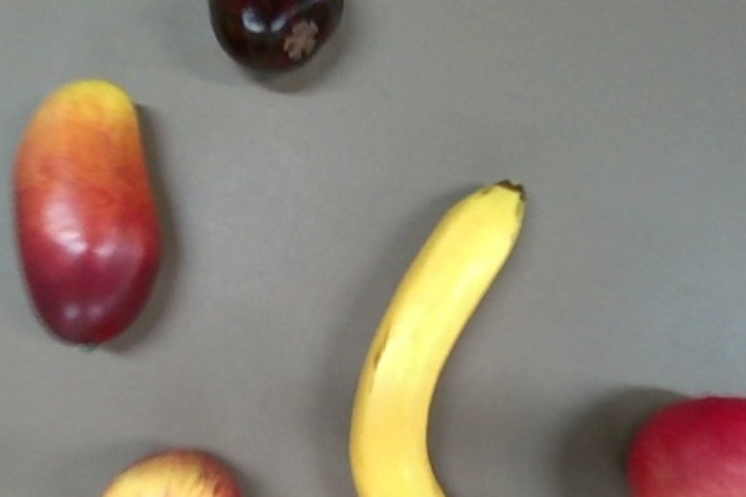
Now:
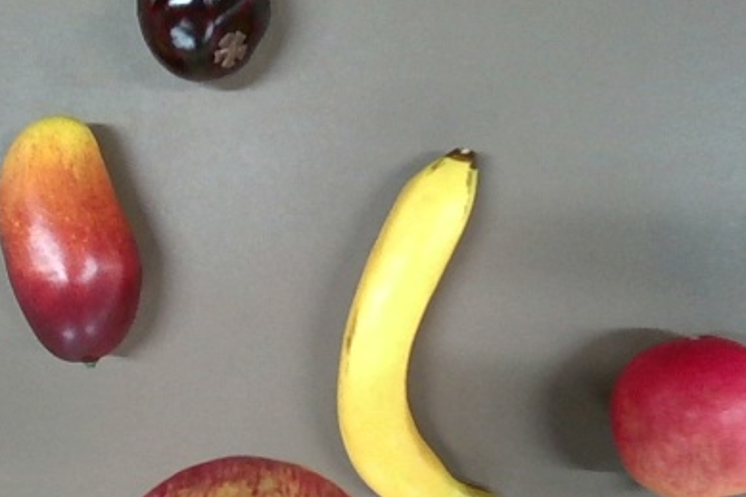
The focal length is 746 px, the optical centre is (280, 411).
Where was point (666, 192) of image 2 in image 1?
[698, 255]
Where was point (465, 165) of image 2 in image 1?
[515, 195]
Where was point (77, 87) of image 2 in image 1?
[121, 65]
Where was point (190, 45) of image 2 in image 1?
[259, 30]
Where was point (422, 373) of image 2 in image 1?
[441, 406]
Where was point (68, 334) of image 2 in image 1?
[71, 312]
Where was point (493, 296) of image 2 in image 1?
[519, 337]
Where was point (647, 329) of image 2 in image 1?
[667, 389]
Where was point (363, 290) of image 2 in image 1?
[397, 306]
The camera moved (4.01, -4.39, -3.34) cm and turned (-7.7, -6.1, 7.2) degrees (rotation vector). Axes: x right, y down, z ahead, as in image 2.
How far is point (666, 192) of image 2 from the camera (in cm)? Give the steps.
Match in image 1: (698, 255)
Lens distortion: small
Corrected for the turn = (698, 255) rotated by (7.7, 6.1, -7.2) degrees = (799, 68)
Shift in x = 799 - 666 = 133 px
Pixels from centre = 799 - 280 = 519 px
Depth = (focal length * move right - pixels from centre * move ahead) / shift = (746 * 4.01 - 519 * (-3.34)) / 133 = (2991.46 - (-1733.46)) / 133 = 4724.92 / 133 = 35.5 cm
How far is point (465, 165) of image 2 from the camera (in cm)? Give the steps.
Match in image 1: (515, 195)
Lens distortion: small
Corrected for the turn = (515, 195) rotated by (7.7, 6.1, -7.2) degrees = (582, 34)
Shift in y = 34 - 165 = -131 px
Pixels from centre = 34 - 411 = -377 px
Depth = (focal length * move down - pixels from centre * move ahead) / shift = (746 * (-4.39) - (-377) * (-3.34)) / (-131) = (-3274.94 - 1259.18) / (-131) = -4534.12 / (-131) = 34.6 cm
